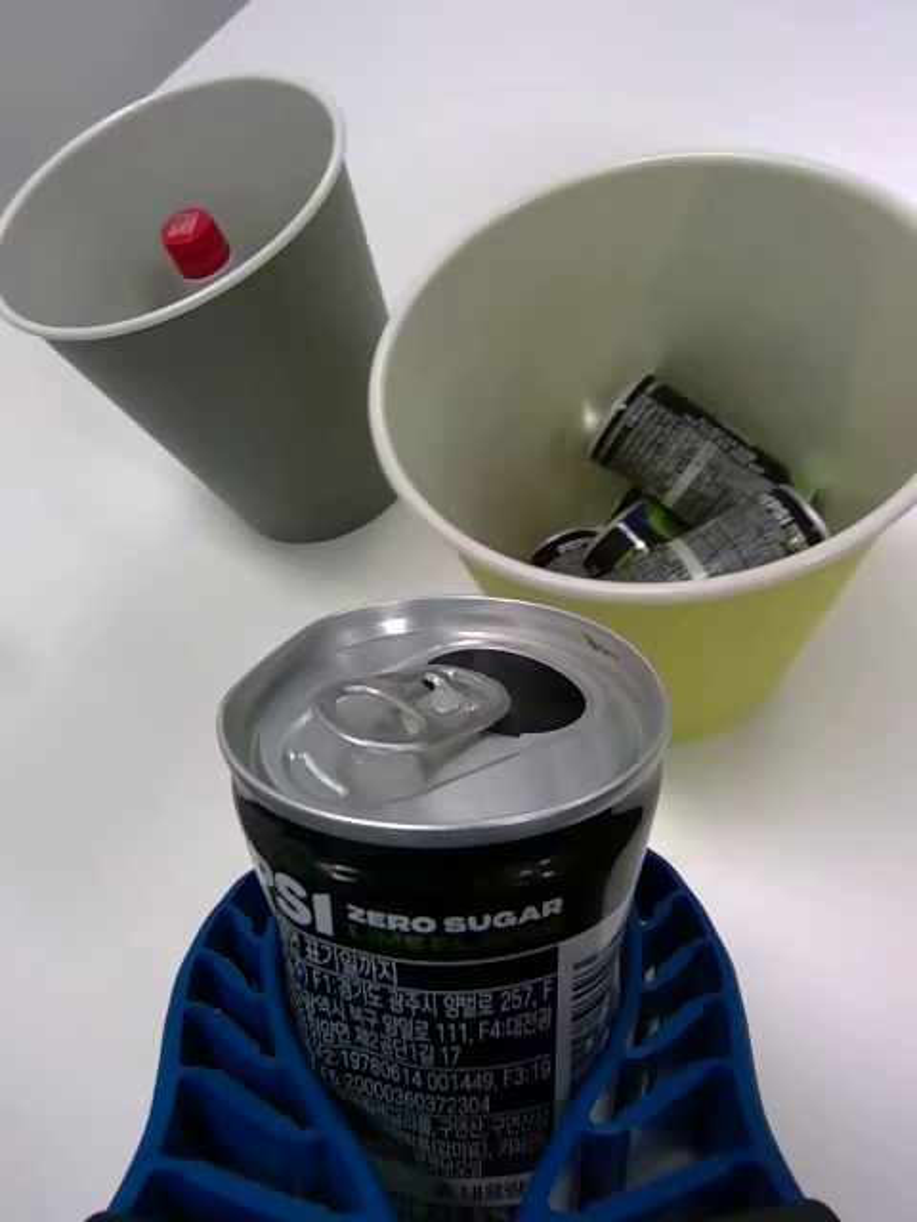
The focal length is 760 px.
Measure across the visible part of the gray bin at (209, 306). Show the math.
Real size ~ 18.0 cm
Edges: (64, 358), (378, 284)
Apparent size = sqrt((378 - 64)**2 + (358 - 284)**2) = 323 px
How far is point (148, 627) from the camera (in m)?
0.549
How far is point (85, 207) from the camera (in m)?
0.440
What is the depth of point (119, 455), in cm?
64.7
